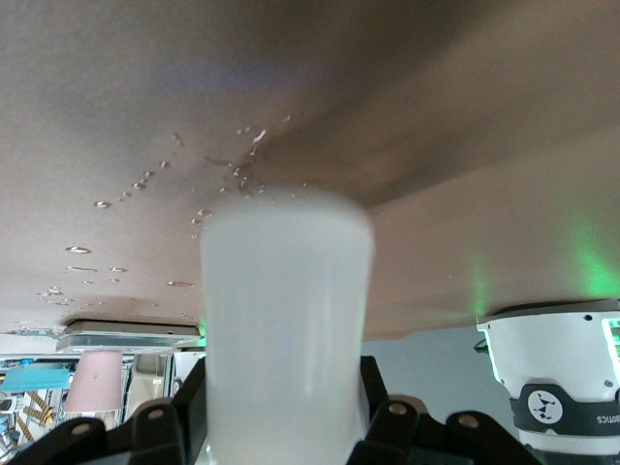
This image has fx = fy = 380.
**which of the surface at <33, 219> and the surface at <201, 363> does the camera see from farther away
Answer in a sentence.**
The surface at <33, 219> sits farther back.

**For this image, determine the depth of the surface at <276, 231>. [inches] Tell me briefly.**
Estimated at 5.0 inches.

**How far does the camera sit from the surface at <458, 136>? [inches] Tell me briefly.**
Somewhere near 5.0 inches.

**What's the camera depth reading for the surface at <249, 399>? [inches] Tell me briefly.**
Roughly 4.8 inches from the viewpoint.

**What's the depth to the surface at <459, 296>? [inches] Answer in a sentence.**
It's about 16.7 inches away.

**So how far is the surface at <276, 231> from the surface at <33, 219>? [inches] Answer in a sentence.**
My estimate is 5.6 inches.

